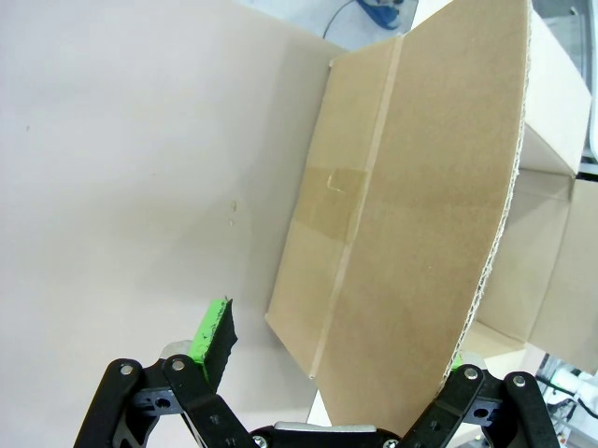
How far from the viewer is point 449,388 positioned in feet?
0.28

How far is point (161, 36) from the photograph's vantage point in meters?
0.23

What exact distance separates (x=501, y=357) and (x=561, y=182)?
0.25 meters

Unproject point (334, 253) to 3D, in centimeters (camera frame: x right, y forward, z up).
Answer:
(2.3, 22.4, -1.6)

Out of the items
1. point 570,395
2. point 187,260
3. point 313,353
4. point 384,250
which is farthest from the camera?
point 570,395

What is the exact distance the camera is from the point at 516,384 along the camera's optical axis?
0.269 ft

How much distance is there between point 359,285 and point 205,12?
249 millimetres

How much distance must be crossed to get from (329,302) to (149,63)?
230 mm

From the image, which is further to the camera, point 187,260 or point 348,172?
point 187,260

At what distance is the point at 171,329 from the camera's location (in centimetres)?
28.9

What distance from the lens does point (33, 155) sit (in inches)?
8.22

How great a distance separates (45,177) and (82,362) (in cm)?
17.3

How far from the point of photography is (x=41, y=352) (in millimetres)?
238

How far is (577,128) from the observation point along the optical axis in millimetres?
308

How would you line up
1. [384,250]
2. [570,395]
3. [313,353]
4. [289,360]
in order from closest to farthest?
[384,250] < [313,353] < [289,360] < [570,395]

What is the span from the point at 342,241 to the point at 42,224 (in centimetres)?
24.0

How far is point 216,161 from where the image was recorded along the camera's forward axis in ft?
0.90

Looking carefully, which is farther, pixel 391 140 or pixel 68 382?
pixel 68 382

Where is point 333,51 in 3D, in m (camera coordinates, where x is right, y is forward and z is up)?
(0.032, 0.293, 0.169)

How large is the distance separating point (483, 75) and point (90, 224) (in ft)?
0.92

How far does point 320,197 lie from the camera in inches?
10.26

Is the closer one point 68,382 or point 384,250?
point 384,250

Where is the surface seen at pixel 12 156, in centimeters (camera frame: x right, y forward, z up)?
(-23.3, 20.0, 5.9)
